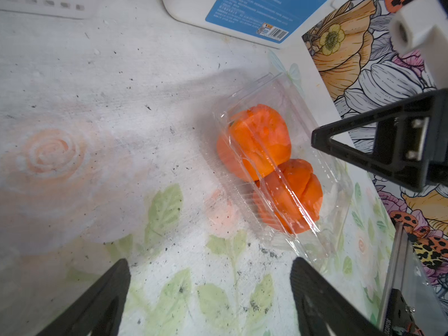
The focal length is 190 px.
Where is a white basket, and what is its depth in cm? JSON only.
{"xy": [75, 13], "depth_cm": 16.7}
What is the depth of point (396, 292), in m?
0.359
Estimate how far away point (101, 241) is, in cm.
13.8
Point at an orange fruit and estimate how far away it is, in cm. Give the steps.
Location: (257, 129)
Opposite edges: (224, 164), (284, 120)
Size in pixels = √((284 − 224)² + (164 − 120)²) = 74 px
Real size ≈ 8.0 cm
Distance from the camera = focal length × real size / size in pixels = 190 × 8.0 / 74 = 20.5 cm
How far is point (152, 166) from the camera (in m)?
0.174
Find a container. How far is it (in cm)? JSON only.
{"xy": [268, 199], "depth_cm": 18.9}
